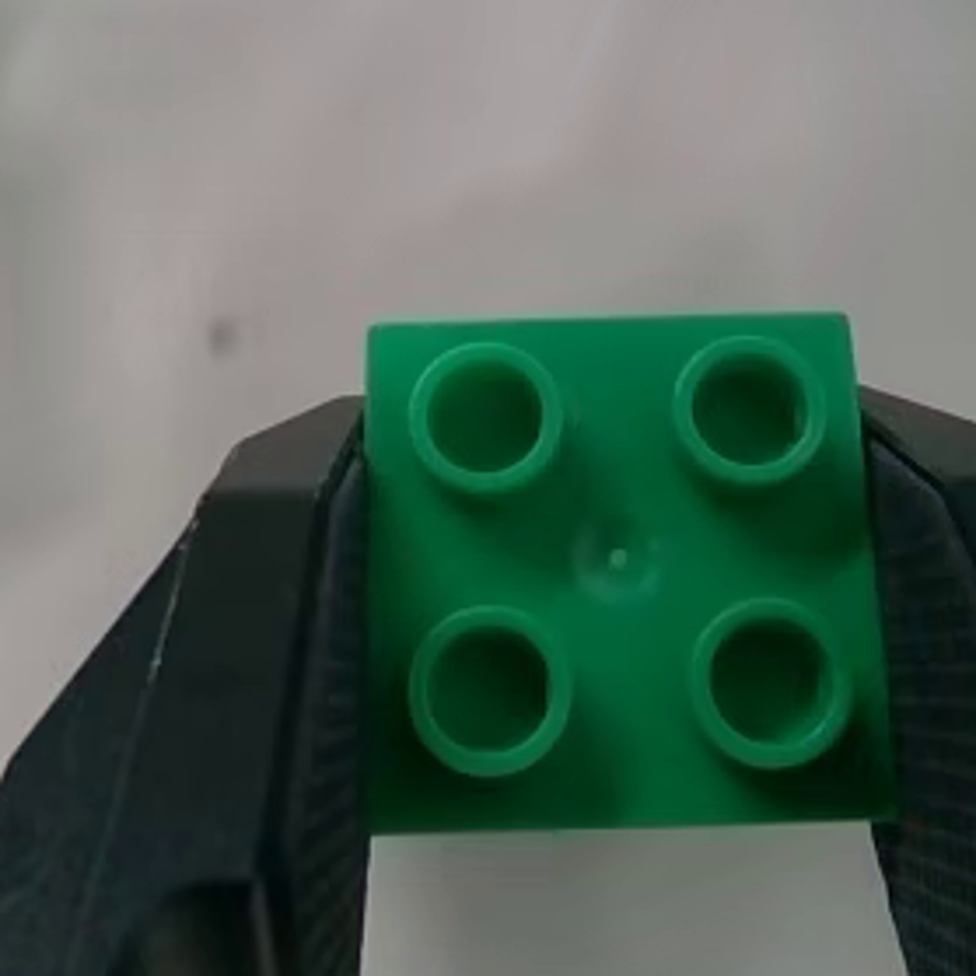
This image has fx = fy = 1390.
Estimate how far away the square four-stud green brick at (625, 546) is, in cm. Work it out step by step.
Real span: about 3.1 cm
Edge pixels: (620, 319), (633, 822)
Span in pixels = sqrt((633 - 620)^2 + (822 - 319)^2) = 503 px
Distance from the camera = focal length * real span / span in pixels = 1390 * 3.1 / 503 = 8.6 cm
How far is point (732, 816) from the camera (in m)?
0.081
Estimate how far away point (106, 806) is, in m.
0.061
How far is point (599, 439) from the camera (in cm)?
8.7
